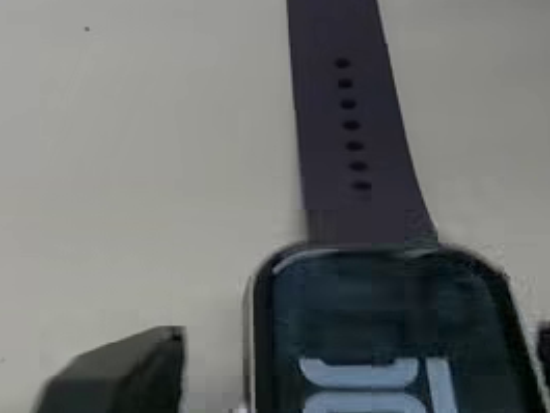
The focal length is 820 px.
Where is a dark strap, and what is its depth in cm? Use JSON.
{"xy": [358, 177], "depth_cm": 13.2}
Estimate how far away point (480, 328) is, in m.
0.097
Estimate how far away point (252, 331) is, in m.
0.098
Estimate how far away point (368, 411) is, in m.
0.089
